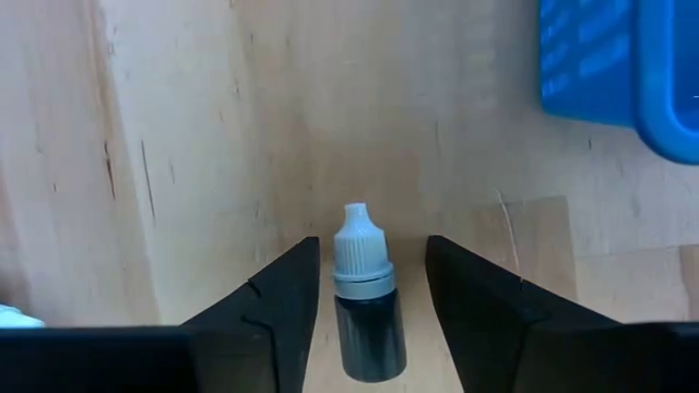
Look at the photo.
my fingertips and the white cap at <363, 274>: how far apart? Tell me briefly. Right now, the white cap at <363, 274> is 16 millimetres from the gripper tips.
